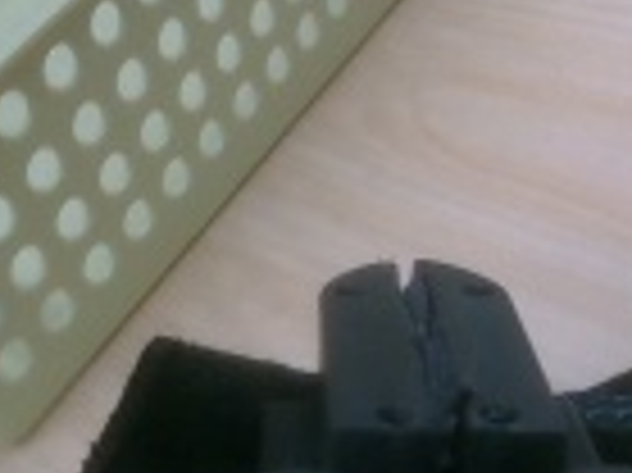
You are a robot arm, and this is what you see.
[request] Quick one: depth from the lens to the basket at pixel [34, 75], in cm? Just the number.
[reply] 19.8
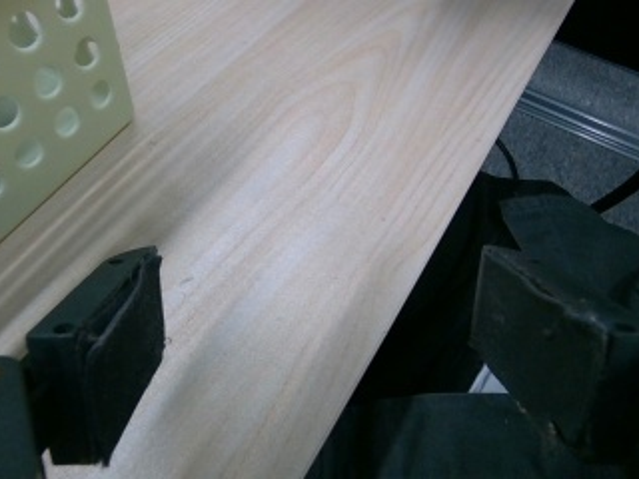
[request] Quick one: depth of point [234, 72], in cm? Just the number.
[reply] 18.2
